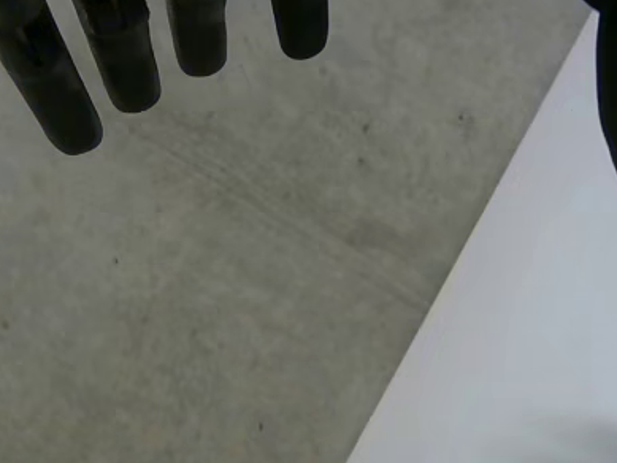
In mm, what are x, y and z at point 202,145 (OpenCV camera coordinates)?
(-113, -91, 679)

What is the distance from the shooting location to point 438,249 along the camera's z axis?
71.5cm

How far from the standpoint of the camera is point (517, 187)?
26.39 inches

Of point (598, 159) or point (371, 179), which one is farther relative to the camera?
point (371, 179)

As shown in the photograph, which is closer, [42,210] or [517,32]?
[42,210]

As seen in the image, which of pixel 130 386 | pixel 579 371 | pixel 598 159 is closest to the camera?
pixel 579 371

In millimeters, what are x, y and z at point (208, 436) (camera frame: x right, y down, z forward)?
(-104, 214, 633)

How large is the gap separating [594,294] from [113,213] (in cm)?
46.4

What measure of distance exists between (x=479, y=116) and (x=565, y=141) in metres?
0.152

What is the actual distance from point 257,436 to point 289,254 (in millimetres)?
198

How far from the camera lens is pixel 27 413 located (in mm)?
603

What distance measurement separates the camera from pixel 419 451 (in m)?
0.505

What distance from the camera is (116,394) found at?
2.042ft

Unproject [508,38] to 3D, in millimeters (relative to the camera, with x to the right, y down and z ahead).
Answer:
(243, -232, 774)

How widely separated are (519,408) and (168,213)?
16.08 inches

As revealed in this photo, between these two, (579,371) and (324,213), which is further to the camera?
(324,213)

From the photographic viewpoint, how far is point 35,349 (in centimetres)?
61.4

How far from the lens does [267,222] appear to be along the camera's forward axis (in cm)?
68.1

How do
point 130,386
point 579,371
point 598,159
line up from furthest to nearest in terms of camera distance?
point 130,386
point 598,159
point 579,371

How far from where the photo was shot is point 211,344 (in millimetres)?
649

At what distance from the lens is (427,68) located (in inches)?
29.37

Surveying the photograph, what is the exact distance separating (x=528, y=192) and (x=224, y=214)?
0.314m

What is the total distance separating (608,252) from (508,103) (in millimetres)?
380
